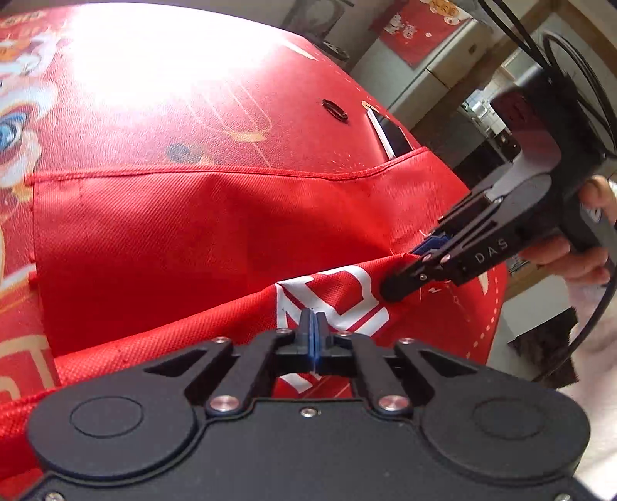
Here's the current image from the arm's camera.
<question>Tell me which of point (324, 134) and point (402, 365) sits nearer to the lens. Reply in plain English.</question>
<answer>Measured from the camera, the closer of point (324, 134) and point (402, 365) is point (402, 365).</answer>
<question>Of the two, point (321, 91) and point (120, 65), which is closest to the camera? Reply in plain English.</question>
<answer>Out of point (321, 91) and point (120, 65), closest to the camera is point (120, 65).</answer>
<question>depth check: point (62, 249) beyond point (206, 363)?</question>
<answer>yes</answer>
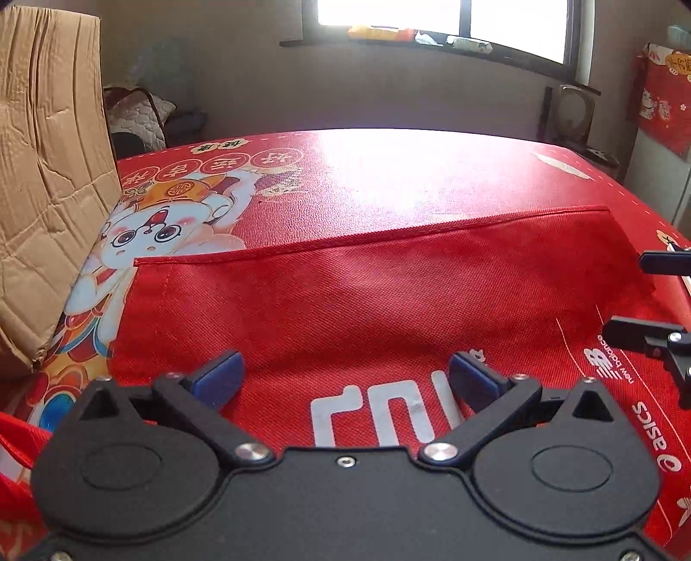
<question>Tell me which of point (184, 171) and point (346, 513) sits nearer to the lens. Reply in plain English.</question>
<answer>Measured from the camera, the closer of point (184, 171) and point (346, 513) is point (346, 513).</answer>
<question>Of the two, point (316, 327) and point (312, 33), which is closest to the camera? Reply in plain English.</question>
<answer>Out of point (316, 327) and point (312, 33), closest to the camera is point (316, 327).</answer>
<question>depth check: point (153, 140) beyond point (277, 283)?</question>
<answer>yes</answer>
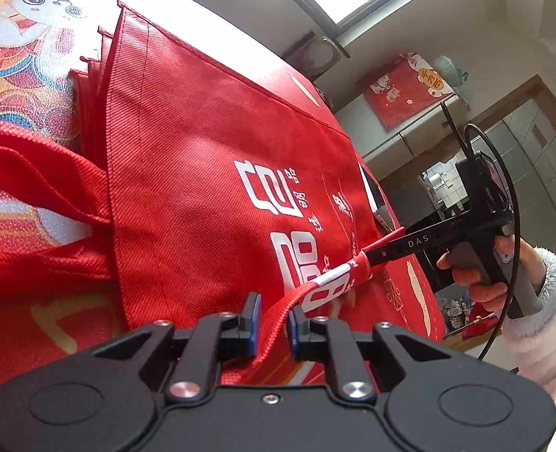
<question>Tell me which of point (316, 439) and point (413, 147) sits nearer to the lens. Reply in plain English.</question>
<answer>Measured from the camera, the closer of point (316, 439) and point (413, 147) is point (316, 439).</answer>
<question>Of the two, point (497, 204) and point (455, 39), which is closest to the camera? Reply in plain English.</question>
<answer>Out of point (497, 204) and point (455, 39), closest to the camera is point (497, 204).</answer>
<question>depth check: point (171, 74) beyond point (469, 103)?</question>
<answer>no</answer>
